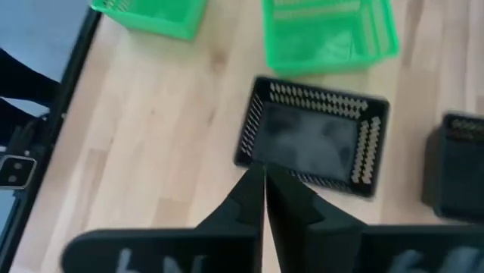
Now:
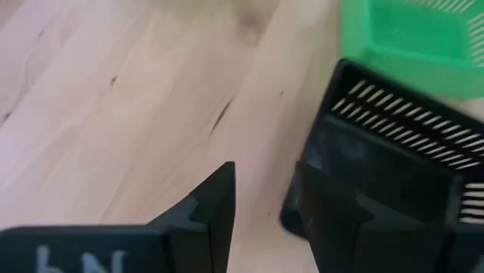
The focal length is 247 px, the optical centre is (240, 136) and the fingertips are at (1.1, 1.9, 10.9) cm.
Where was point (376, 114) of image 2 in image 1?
[292, 97]
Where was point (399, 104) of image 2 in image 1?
[300, 91]
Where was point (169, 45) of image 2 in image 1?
[176, 84]
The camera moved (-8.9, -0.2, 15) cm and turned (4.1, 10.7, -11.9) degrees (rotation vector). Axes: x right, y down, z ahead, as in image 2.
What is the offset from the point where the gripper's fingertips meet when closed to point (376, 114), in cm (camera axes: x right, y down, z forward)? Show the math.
Match in image 1: (292, 97)
Lens distortion: small
With the camera's turn undone = (292, 97) rotated by (-4.1, -10.7, 11.9) degrees = (250, 122)
Disparity in x = 250 - 376 = -126 px
Pixels from centre = 250 - 240 = 10 px
Depth = (focal length × move right - pixels from centre × move ahead) / disparity = (247 × (-8.9) - 10 × 15) / (-126) = (-2198.3 - 150) / (-126) = -2348.3 / (-126) = 18.6 cm
Right of the camera = (x - centre x) × depth / focal length = (376 - 240) × 18.6 / 247 = 10.2 cm
Down from the camera = (y - centre y) × depth / focal length = (114 - 136) × 18.6 / 247 = -1.7 cm
Offset = (right, down, depth) - fingertips = (10.2, -1.7, 18.6) - (1.1, 1.9, 10.9) = (9.1, -3.6, 7.7) cm
Would closing now pinch that exact spot? no
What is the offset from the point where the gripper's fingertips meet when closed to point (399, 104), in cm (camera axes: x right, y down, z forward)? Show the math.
Match in image 1: (300, 91)
Lens distortion: small
With the camera's turn undone = (300, 91) rotated by (-4.1, -10.7, 11.9) degrees = (259, 118)
Disparity in x = 259 - 399 = -140 px
Pixels from centre = 259 - 240 = 19 px
Depth = (focal length × move right - pixels from centre × move ahead) / disparity = (247 × (-8.9) - 19 × 15) / (-140) = (-2198.3 - 285) / (-140) = -2483.3 / (-140) = 17.7 cm
Right of the camera = (x - centre x) × depth / focal length = (399 - 240) × 17.7 / 247 = 11.4 cm
Down from the camera = (y - centre y) × depth / focal length = (104 - 136) × 17.7 / 247 = -2.3 cm
Offset = (right, down, depth) - fingertips = (11.4, -2.3, 17.7) - (1.1, 1.9, 10.9) = (10.3, -4.2, 6.8) cm
Would closing now pinch that exact spot? no
